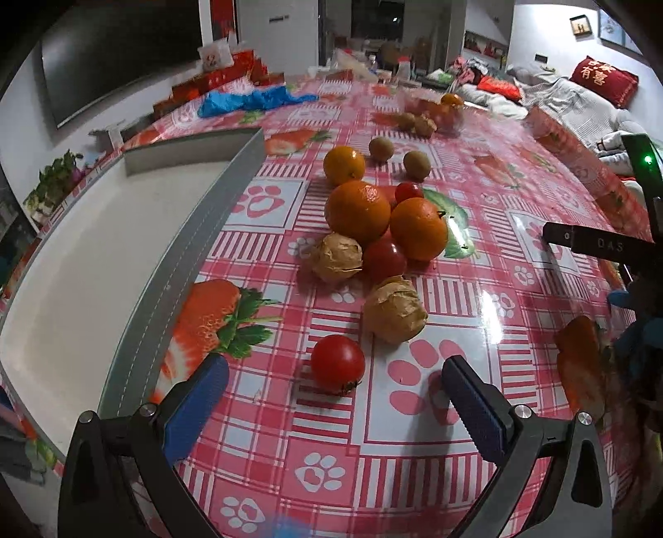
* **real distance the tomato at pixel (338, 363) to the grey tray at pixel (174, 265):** 0.10 m
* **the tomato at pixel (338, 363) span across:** 0.02 m
